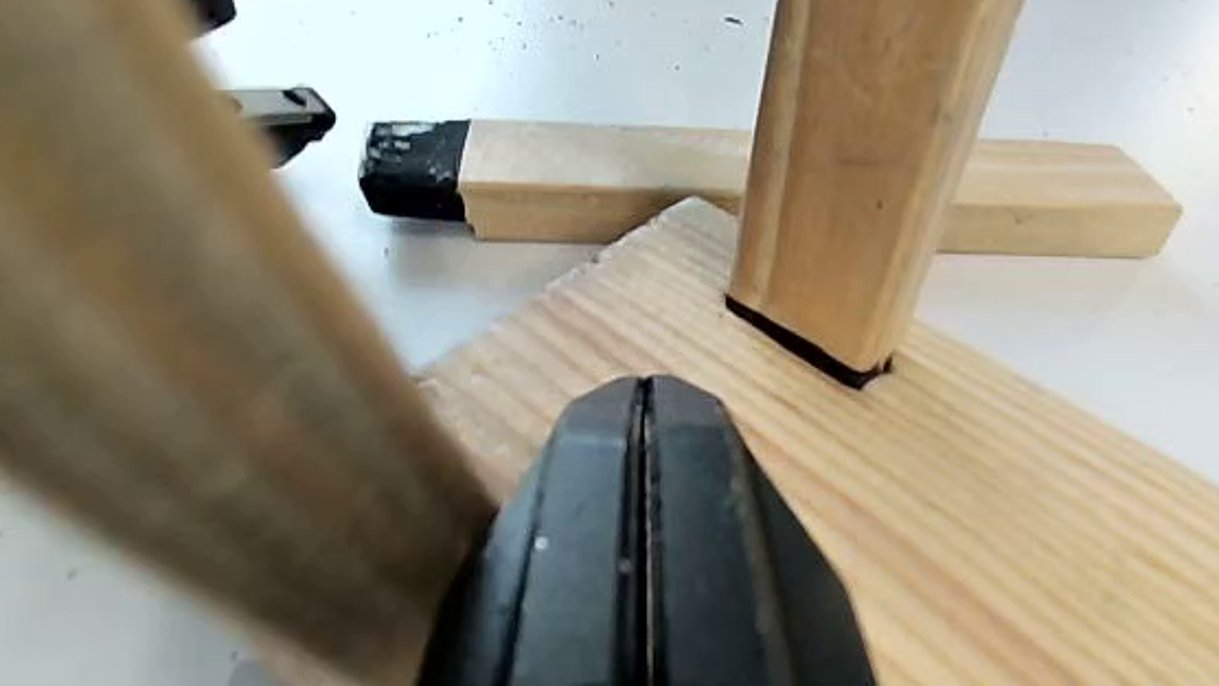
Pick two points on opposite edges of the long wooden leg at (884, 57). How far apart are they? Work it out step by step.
Physical size ≈ 3.8 cm
Opposite edges: (777, 20), (988, 93)
Size in the image = √((988 − 777)² + (93 − 20)²) = 223 px
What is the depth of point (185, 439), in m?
0.062
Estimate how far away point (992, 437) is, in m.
0.132
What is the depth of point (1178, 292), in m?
0.203
